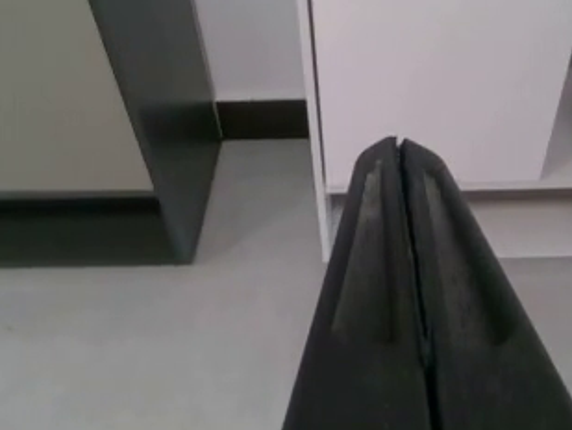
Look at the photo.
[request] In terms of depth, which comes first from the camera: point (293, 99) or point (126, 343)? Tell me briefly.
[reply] Between point (126, 343) and point (293, 99), the nearer to the camera turns out to be point (126, 343).
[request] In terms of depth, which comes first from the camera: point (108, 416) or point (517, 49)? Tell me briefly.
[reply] Between point (517, 49) and point (108, 416), the nearer to the camera turns out to be point (517, 49).
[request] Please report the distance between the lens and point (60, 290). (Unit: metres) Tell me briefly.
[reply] Point (60, 290) has a depth from the camera of 0.754 m.
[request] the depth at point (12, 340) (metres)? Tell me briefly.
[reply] Point (12, 340) has a depth from the camera of 0.719 m.
